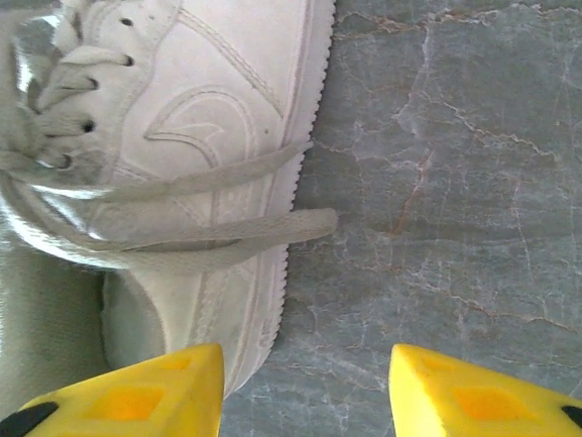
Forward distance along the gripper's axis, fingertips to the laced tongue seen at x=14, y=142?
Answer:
3.0 centimeters
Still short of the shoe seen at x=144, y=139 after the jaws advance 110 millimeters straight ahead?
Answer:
No
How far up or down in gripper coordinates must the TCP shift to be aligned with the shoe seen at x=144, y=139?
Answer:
Up 4.1 centimeters
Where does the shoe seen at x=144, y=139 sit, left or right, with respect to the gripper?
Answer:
Left
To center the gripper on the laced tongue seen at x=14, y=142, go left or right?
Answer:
Left
